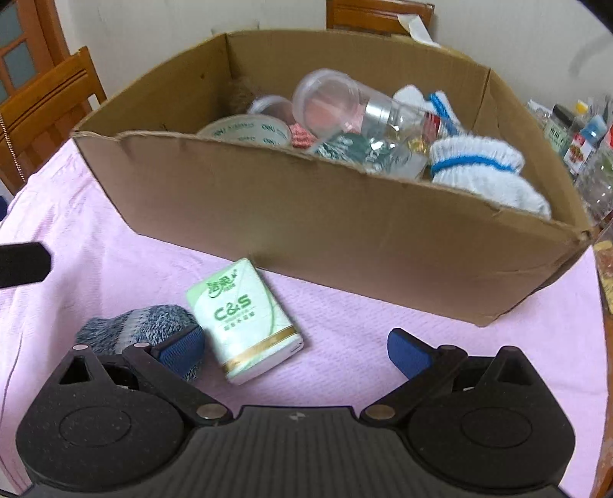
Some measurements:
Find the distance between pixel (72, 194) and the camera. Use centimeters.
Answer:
Maybe 24.5 cm.
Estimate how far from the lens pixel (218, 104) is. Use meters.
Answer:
It's about 0.275 m away.
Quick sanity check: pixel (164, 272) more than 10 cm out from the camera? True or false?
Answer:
true
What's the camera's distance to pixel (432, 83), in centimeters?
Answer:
About 21.9 cm.
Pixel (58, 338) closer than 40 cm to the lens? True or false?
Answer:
true
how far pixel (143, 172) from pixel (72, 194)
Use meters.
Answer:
About 0.210 m, straight-line.
